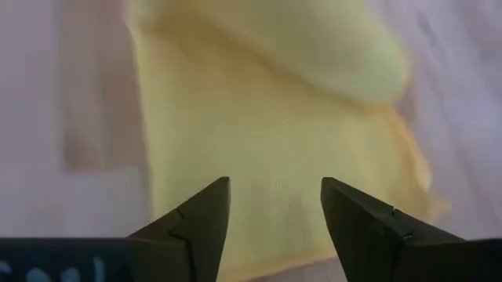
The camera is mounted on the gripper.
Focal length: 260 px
- am i left of the yellow towel at (246, 124)
Answer in JSON.
- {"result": false}
- would 3 inches of forward travel leave the gripper short of the yellow towel at (246, 124)
Answer in JSON.
- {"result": false}
